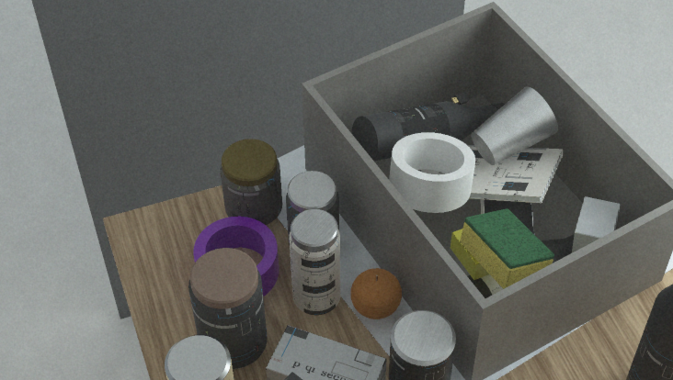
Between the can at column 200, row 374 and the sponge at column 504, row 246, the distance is 0.38 m.
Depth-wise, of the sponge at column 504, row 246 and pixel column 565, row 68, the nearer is the sponge at column 504, row 246.
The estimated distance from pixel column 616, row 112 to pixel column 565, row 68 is 0.18 m.
